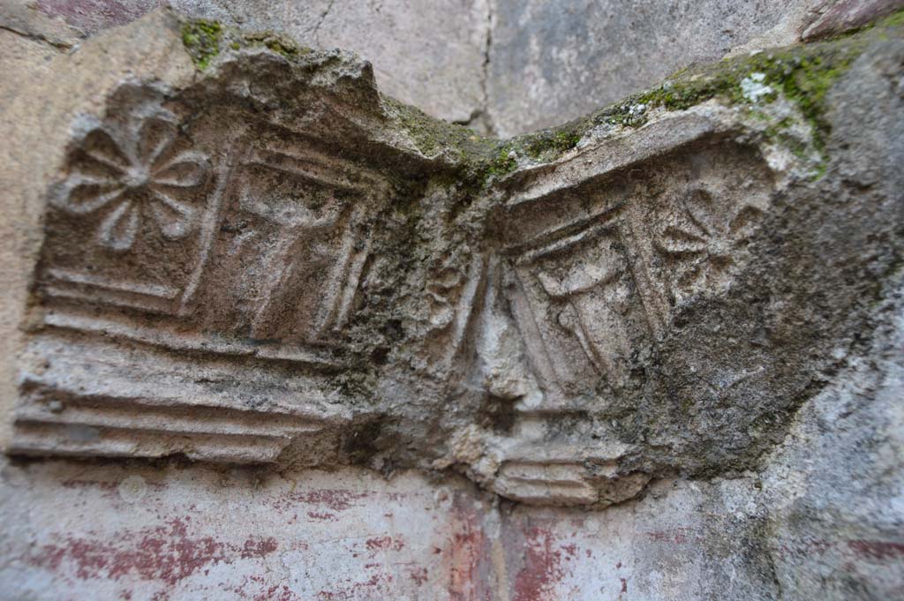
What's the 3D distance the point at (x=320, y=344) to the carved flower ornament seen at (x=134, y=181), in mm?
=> About 131 millimetres.
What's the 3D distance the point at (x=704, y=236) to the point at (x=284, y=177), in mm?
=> About 217 millimetres.
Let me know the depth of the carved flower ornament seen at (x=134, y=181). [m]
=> Close to 0.335 metres.
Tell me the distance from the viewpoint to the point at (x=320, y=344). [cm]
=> About 41.0 centimetres.
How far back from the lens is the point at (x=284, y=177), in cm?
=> The camera is 37.9 centimetres from the point at (x=284, y=177).
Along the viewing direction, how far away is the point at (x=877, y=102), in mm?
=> Its depth is about 318 millimetres.
